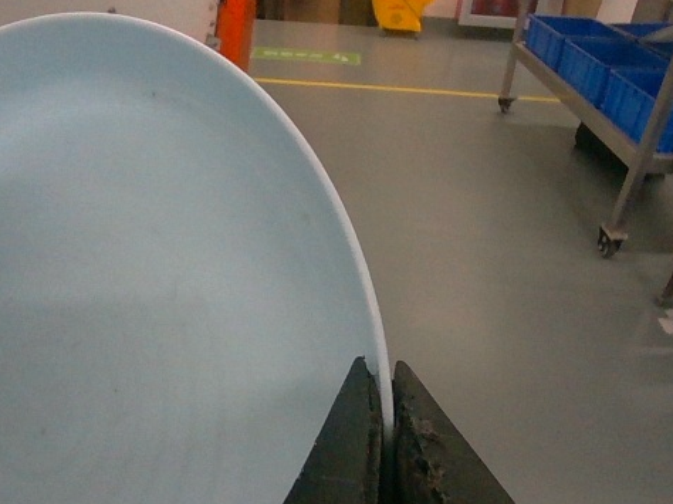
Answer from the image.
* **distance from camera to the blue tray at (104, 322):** 13 cm
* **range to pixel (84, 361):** 13 cm
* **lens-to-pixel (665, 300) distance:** 181 cm
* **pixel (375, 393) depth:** 9 cm
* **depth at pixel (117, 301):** 13 cm
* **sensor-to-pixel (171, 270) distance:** 13 cm
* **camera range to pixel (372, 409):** 8 cm
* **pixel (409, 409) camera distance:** 8 cm
